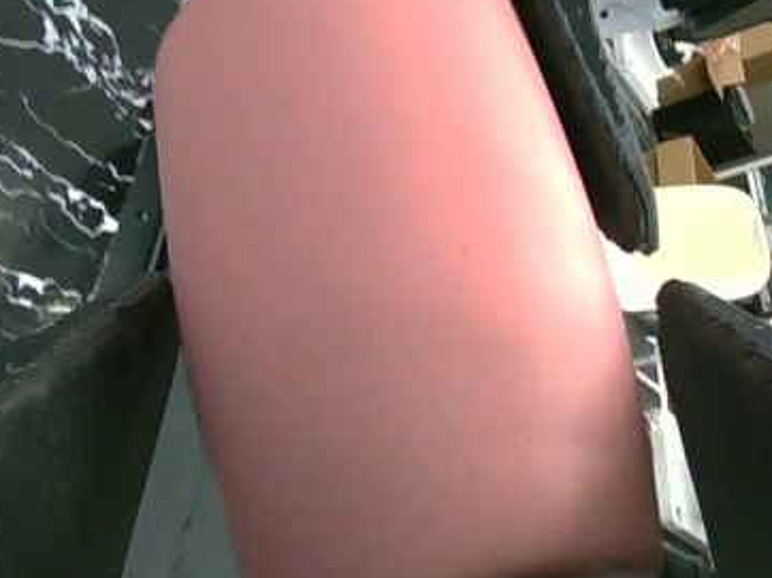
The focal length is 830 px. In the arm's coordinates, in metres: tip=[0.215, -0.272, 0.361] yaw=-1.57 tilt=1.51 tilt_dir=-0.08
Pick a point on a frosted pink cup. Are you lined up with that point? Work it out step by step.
Frosted pink cup: at (408, 344)
Going straight down, the gripper lands at: (421, 290)
Gap right in the picture ≈ -0.031 m
Gap up in the picture ≈ -0.027 m
Picture right, in the arm's axes = (cos(yaw), sin(yaw)) = (cos(-1.57), sin(-1.57)) = (0.001, -1.000)
Picture up, in the arm's axes = (-sin(yaw), cos(yaw)) = (1.000, 0.001)
Move = gap right * picture right + gap up * picture up = -0.031 * (0.001, -1.000) + (-0.027) * (1.000, 0.001) = (-0.027, 0.031) m
Target = tip + move = (0.215, -0.272) + (-0.027, 0.031) = (0.188, -0.241) m
Length of the move = sqrt((-0.027)^2 + 0.031^2) = 0.041 m
Lined up (within 0.02 m)? 0.041 >= 0.02, so no
